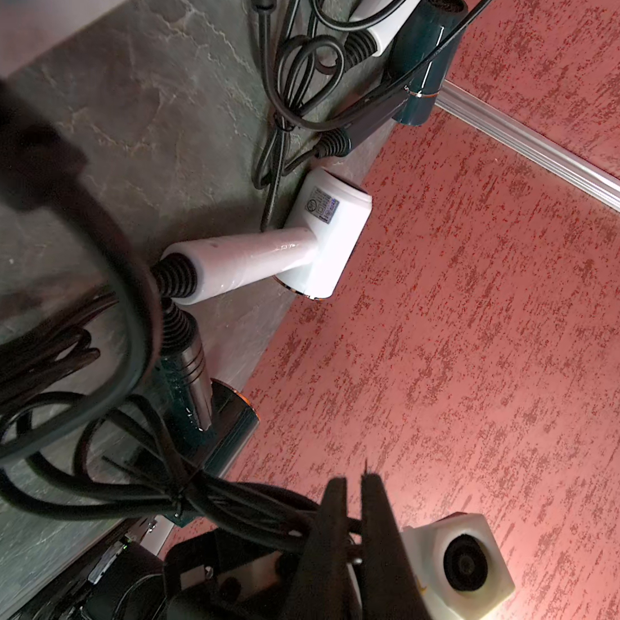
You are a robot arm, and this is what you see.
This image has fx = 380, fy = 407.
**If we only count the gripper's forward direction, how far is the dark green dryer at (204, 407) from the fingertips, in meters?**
For the fingertips to be even with the dark green dryer at (204, 407), the arm must advance 0.17 meters.

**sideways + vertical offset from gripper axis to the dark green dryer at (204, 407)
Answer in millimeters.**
The sideways and vertical offset from the gripper's axis to the dark green dryer at (204, 407) is 123 millimeters left and 139 millimeters down.

